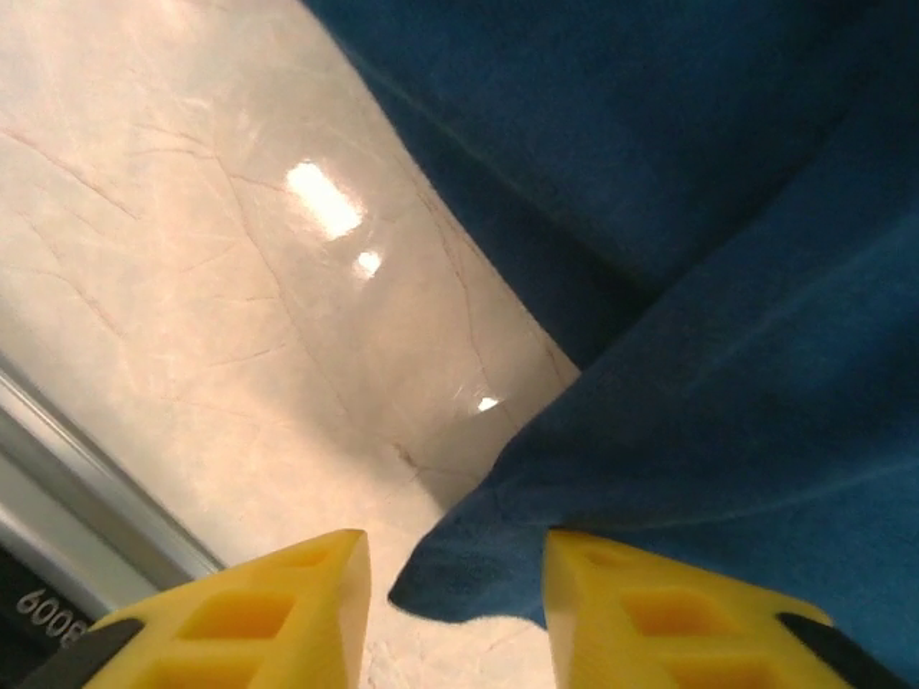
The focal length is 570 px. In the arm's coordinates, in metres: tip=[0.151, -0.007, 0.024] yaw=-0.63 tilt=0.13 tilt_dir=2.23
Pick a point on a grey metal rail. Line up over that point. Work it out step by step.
Grey metal rail: pixel (58, 474)
Where the gripper would land: (457, 550)
Offset right in the picture: about -0.088 m
Offset up in the picture: about -0.003 m
Picture right, in the arm's axes = (cos(yaw), sin(yaw)) = (cos(-0.63), sin(-0.63)) = (0.808, -0.589)
Picture up, in the arm's axes = (-sin(yaw), cos(yaw)) = (0.589, 0.808)
Move = offset right * picture right + offset up * picture up = -0.088 * (0.808, -0.589) + (-0.003) * (0.589, 0.808) = (-0.073, 0.049) m
Goal = tip + move = (0.151, -0.007) + (-0.073, 0.049) = (0.078, 0.042) m
Distance to move = sqrt((-0.073)^2 + 0.049^2) = 0.088 m
Lined up before the move (within 0.02 m)? 0.088 >= 0.02, so no
